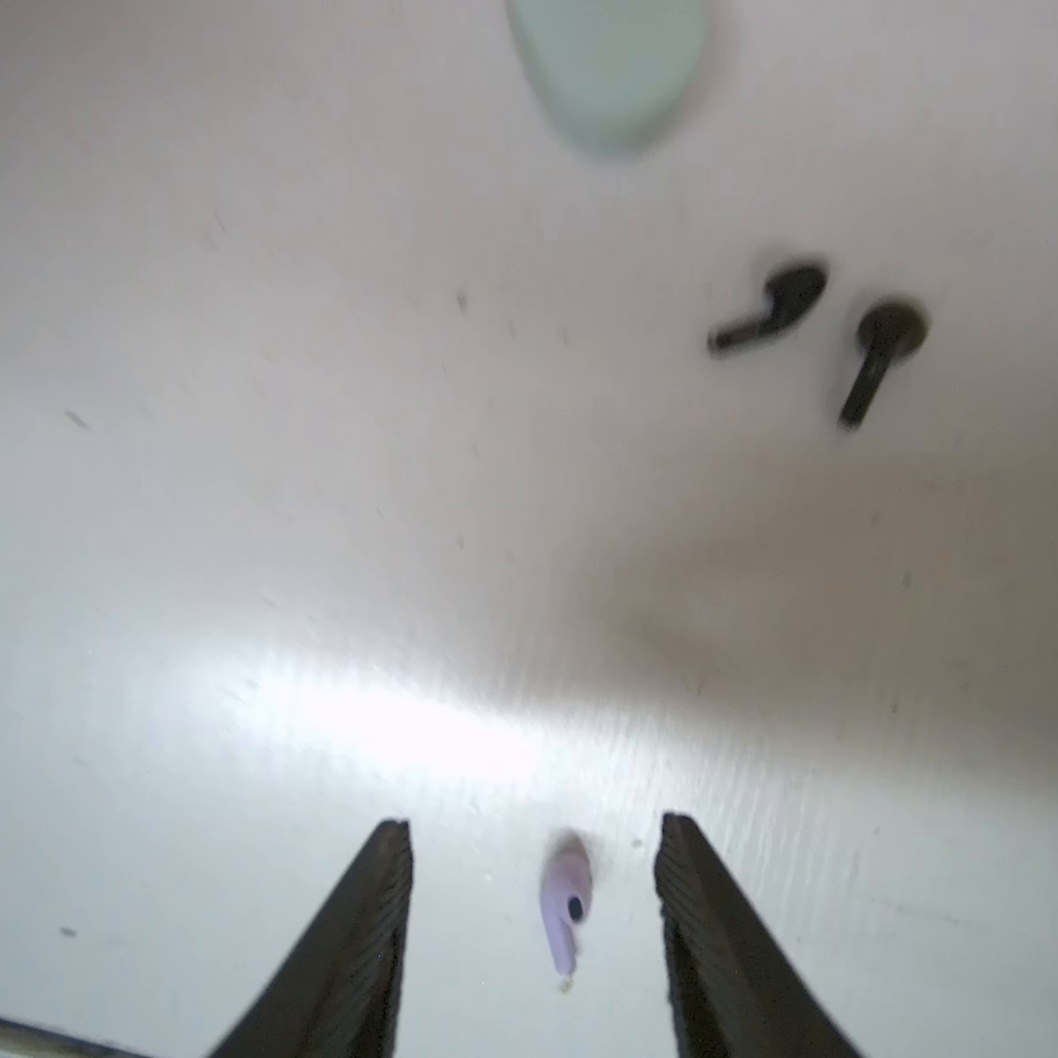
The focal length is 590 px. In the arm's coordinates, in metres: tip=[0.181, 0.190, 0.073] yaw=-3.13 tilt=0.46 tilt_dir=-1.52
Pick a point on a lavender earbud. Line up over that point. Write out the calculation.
Lavender earbud: pixel (564, 887)
Spot straight below the gripper: (533, 700)
Gap right in the picture: about 0.008 m
Gap up in the picture: about -0.049 m
Picture right, in the arm's axes = (cos(yaw), sin(yaw)) = (cos(-3.13), sin(-3.13)) = (-1.000, -0.012)
Picture up, in the arm's axes = (-sin(yaw), cos(yaw)) = (0.012, -1.000)
Move = gap right * picture right + gap up * picture up = 0.008 * (-1.000, -0.012) + (-0.049) * (0.012, -1.000) = (-0.009, 0.049) m
Target = tip + move = (0.181, 0.190) + (-0.009, 0.049) = (0.172, 0.239) m
Distance to move = sqrt((-0.009)^2 + 0.049^2) = 0.050 m
Lined up before moving (within 0.02 m)? 0.050 >= 0.02, so no
